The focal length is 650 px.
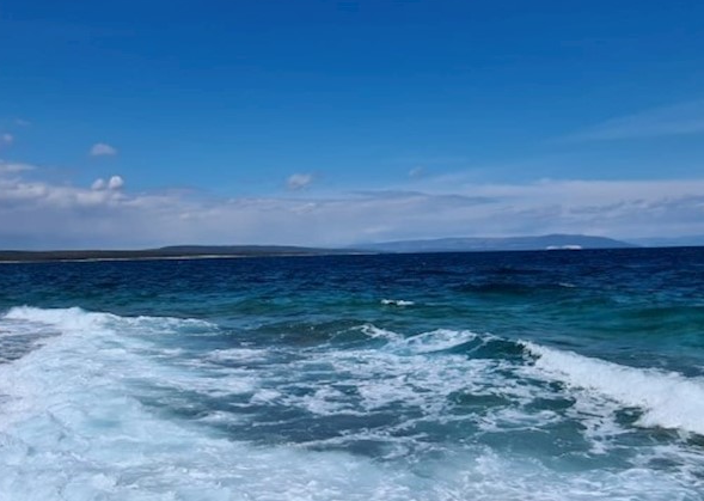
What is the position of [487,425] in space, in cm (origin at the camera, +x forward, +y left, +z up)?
(1018, -200, -272)

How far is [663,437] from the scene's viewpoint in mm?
9960

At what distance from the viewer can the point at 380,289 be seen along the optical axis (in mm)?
36826

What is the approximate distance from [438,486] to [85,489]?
3.96m

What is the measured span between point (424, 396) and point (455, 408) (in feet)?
3.03

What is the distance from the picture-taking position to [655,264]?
193 feet

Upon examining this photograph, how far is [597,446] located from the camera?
30.5ft

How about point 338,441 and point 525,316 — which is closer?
point 338,441

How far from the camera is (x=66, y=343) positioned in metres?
16.8

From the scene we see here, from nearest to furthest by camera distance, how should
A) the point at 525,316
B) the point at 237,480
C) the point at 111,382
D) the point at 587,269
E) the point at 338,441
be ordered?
1. the point at 237,480
2. the point at 338,441
3. the point at 111,382
4. the point at 525,316
5. the point at 587,269

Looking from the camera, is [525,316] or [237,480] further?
[525,316]

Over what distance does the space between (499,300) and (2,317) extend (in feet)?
68.5

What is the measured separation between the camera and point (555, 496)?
24.0 feet

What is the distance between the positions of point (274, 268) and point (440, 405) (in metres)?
63.8

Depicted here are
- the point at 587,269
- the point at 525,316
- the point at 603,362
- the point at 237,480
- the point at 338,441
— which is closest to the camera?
the point at 237,480

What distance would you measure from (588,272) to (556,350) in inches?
1417

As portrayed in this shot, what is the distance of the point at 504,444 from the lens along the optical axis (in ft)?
30.3

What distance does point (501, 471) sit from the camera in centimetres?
808

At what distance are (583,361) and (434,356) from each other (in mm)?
3287

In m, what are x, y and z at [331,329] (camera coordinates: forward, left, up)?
(20.61, 0.73, -2.58)

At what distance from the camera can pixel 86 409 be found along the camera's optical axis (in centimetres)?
984

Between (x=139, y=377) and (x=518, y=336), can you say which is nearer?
(x=139, y=377)

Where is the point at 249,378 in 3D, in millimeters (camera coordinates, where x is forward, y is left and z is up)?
(13144, 2163, -2693)
